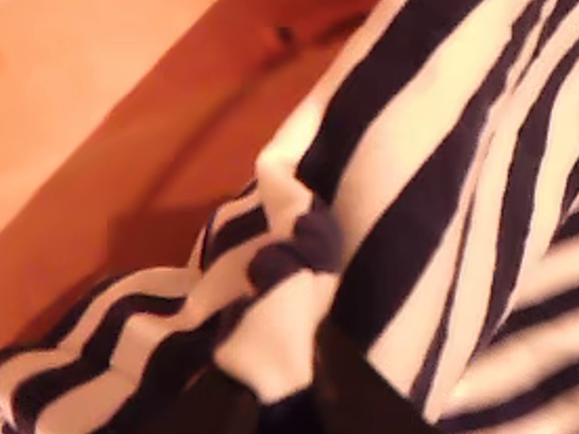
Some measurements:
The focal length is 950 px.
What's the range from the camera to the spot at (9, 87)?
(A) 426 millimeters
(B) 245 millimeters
(B)
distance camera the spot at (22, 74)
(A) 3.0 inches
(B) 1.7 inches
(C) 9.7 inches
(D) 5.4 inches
(C)
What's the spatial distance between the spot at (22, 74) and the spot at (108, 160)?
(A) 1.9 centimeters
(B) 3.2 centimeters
(B)
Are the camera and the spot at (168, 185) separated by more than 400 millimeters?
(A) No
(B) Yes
(A)
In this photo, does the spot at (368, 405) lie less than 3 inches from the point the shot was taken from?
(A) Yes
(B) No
(B)
